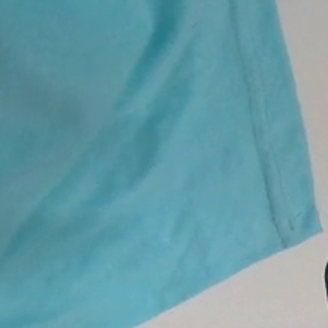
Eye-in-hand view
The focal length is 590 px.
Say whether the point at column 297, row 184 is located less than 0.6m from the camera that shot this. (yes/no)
yes
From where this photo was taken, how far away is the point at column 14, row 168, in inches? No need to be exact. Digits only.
7
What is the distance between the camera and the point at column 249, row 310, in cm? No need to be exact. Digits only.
28
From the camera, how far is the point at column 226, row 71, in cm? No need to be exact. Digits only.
22
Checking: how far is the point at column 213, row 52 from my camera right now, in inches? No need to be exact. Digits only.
8
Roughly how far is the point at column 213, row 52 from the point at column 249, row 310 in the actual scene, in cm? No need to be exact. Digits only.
13
